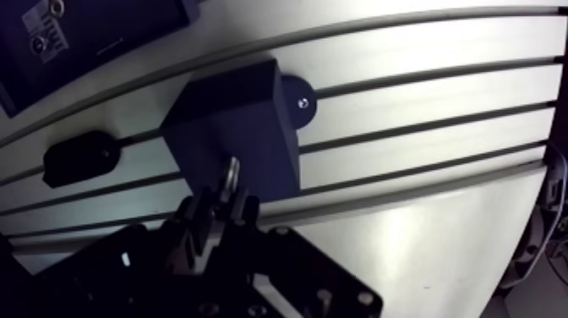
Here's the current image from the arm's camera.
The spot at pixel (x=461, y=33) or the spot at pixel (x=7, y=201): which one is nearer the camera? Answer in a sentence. The spot at pixel (x=461, y=33) is nearer.
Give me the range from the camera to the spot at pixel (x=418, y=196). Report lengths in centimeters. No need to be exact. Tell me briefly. 31 cm, roughly.
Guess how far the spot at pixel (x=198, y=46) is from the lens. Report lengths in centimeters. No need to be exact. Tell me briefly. Somewhere near 23 cm.
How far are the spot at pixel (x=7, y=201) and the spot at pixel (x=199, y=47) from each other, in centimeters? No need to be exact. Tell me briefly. About 38 cm, straight-line.
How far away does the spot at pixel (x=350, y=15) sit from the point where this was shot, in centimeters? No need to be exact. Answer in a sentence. It's roughly 21 cm from the lens.
